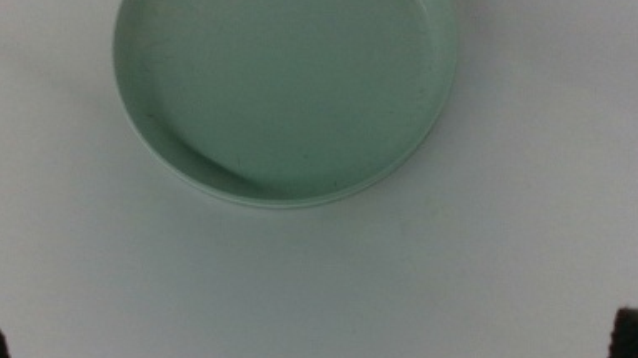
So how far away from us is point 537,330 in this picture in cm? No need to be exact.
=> 38
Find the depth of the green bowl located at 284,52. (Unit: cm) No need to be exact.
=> 43
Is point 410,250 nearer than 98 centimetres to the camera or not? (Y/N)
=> Y.
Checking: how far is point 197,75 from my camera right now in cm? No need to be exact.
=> 42
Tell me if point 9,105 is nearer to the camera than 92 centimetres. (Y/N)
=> Y.
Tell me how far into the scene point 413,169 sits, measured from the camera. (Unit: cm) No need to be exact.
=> 41
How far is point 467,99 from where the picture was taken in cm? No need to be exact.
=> 43
